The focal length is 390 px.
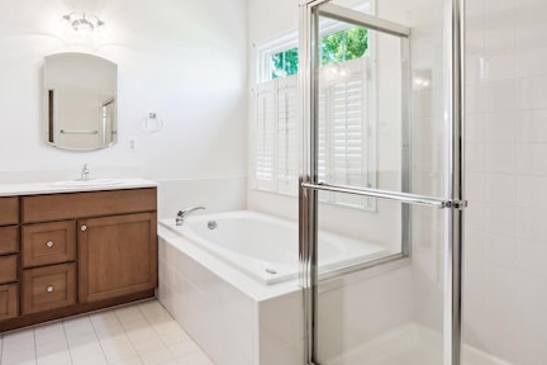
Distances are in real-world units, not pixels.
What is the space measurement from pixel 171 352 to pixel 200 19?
8.79 feet

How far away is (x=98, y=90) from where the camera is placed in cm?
311

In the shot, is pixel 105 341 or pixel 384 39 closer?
pixel 384 39

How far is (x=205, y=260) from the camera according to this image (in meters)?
2.28

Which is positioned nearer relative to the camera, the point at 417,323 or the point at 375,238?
the point at 417,323

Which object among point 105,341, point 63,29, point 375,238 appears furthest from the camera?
point 63,29

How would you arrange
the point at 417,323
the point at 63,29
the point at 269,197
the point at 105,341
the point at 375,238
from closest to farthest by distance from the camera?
the point at 417,323
the point at 375,238
the point at 105,341
the point at 63,29
the point at 269,197

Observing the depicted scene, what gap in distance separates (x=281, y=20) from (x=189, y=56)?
0.86 meters

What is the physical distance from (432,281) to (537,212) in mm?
747

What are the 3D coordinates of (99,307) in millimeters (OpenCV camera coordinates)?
(-1160, 836, 2809)

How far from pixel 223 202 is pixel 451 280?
2680mm

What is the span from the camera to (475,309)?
6.31ft

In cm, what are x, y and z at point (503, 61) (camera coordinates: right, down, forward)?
(108, -57, 173)

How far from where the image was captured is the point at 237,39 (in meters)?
3.69

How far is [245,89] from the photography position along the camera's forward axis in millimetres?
3777

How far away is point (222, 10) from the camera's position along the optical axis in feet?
11.8

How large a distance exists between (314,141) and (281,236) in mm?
1406

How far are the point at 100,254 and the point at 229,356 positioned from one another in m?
1.27

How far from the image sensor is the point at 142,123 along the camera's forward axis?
3.29m

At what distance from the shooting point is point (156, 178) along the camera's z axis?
3376 mm

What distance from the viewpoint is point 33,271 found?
2525 millimetres

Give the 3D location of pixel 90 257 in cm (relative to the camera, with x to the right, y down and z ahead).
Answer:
(-117, 48, 270)

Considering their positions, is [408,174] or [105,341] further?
[105,341]
